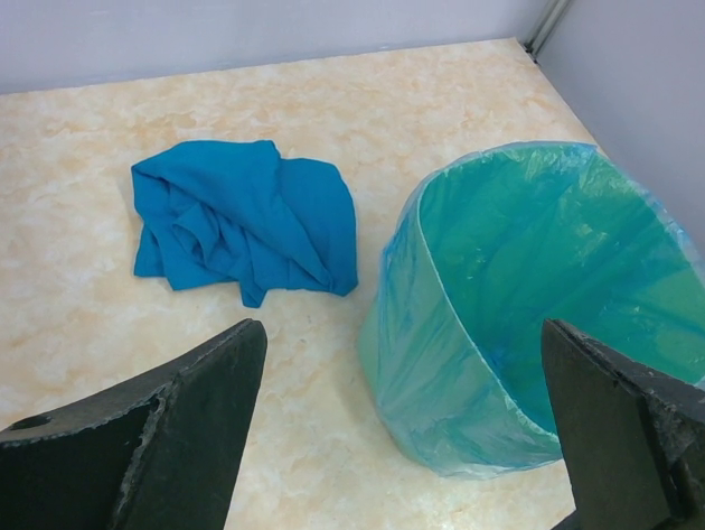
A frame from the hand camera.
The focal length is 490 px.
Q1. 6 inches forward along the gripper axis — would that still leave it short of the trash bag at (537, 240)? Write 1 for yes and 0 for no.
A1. 1

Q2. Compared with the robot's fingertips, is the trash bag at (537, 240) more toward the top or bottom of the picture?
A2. top

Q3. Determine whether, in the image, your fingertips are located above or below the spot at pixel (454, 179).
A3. below

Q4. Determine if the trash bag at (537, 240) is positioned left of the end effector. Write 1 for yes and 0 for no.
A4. 0

